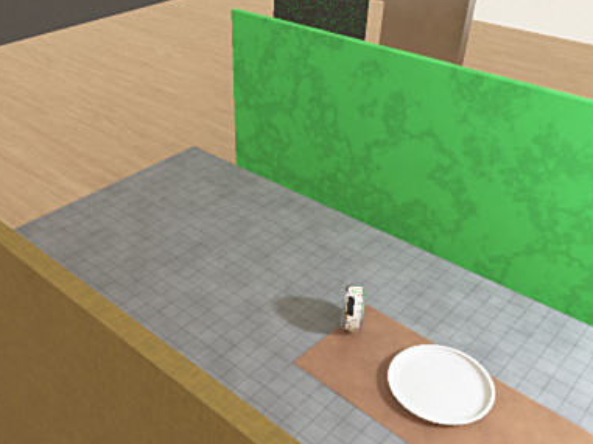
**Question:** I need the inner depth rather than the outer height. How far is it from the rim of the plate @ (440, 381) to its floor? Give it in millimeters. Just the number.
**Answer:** 11

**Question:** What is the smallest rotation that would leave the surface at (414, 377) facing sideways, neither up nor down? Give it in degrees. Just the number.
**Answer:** 90

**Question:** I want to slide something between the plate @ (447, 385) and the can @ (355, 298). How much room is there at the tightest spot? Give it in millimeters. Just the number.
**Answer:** 79

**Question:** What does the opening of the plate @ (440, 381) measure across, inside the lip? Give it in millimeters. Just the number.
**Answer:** 165

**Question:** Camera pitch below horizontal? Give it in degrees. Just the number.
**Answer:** 34

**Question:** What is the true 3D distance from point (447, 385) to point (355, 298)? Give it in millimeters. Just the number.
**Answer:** 214

